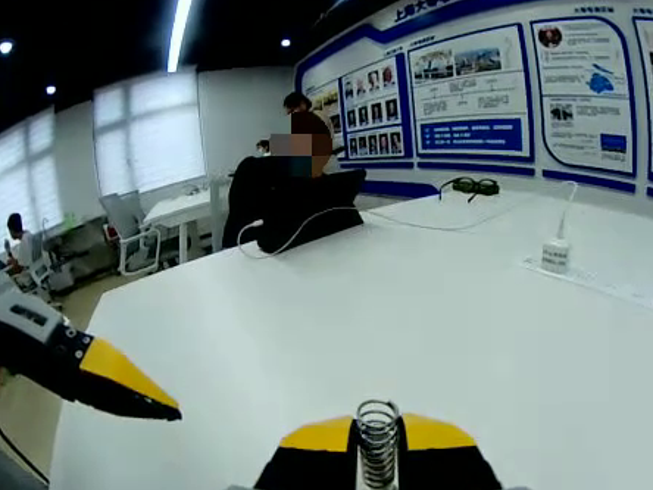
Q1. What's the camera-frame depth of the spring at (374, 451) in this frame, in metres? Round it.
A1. 0.10 m

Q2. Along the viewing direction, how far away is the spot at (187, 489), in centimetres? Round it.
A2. 13 cm

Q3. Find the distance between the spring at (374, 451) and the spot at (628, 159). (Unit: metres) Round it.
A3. 2.12 m

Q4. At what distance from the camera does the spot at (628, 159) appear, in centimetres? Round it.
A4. 113 cm

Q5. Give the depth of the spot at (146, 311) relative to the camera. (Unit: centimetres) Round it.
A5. 40 cm

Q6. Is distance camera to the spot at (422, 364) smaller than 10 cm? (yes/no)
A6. no

